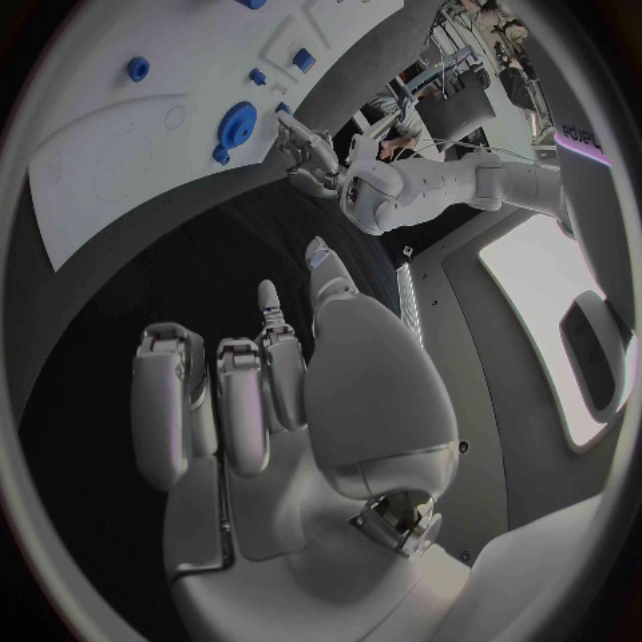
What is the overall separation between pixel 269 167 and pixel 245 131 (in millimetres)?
257

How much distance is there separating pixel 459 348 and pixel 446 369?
0.214 metres

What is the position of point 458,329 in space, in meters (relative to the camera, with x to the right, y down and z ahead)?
(1.404, 0.072, 1.462)

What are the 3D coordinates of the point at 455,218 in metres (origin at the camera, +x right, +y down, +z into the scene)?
(2.121, -1.244, 2.100)

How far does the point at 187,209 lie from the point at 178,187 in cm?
6.6

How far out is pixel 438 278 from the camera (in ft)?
6.538

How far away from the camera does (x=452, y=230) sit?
2.203 metres

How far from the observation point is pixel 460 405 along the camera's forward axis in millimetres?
1128

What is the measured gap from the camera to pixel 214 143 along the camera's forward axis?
0.583ft

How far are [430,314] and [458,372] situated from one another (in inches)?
27.55

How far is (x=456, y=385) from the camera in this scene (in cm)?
123.1

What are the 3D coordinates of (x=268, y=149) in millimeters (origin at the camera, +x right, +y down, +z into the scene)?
(-101, -291, 309)

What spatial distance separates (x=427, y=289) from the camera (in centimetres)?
206.1

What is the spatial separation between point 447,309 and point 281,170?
77.45 inches

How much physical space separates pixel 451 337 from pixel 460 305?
0.342m

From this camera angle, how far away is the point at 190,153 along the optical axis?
0.504ft

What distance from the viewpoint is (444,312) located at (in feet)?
5.535

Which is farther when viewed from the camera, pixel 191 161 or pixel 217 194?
pixel 217 194

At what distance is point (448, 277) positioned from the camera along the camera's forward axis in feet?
6.104
